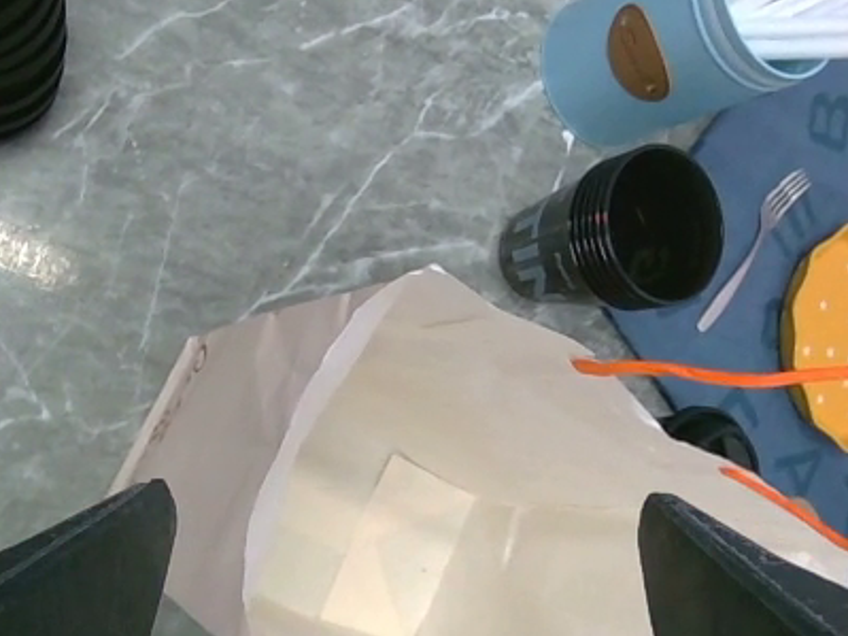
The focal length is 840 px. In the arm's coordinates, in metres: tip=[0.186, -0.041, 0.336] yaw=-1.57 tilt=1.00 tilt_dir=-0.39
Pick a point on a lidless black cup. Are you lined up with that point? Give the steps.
Lidless black cup: pixel (583, 247)
Where the gripper would land if lowered straight down: (102, 443)
Gap right in the image ~ 0.230 m
Gap up in the image ~ 0.110 m
Image right, in the arm's axes = (cos(yaw), sin(yaw)) = (cos(-1.57), sin(-1.57)) = (0.001, -1.000)
Image up, in the arm's axes = (-sin(yaw), cos(yaw)) = (1.000, 0.001)
Move = gap right * image right + gap up * image up = 0.230 * (0.001, -1.000) + 0.110 * (1.000, 0.001) = (0.110, -0.230) m
New position = tip + move = (0.186, -0.041) + (0.110, -0.230) = (0.296, -0.271) m
Distance to move = sqrt(0.110**2 + (-0.230)**2) = 0.255 m
Lined up (within 0.02 m)? 0.255 >= 0.02, so no
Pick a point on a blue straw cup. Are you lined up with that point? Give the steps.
Blue straw cup: pixel (645, 56)
Where the gripper would land if lowered straight down: (102, 443)
Gap right in the image ~ 0.282 m
Gap up in the image ~ 0.231 m
Image right, in the arm's axes = (cos(yaw), sin(yaw)) = (cos(-1.57), sin(-1.57)) = (0.001, -1.000)
Image up, in the arm's axes = (-sin(yaw), cos(yaw)) = (1.000, 0.001)
Move = gap right * image right + gap up * image up = 0.282 * (0.001, -1.000) + 0.231 * (1.000, 0.001) = (0.231, -0.282) m
New position = tip + move = (0.186, -0.041) + (0.231, -0.282) = (0.417, -0.323) m
Distance to move = sqrt(0.231**2 + (-0.282)**2) = 0.365 m
Lined up (within 0.02 m)? 0.365 >= 0.02, so no
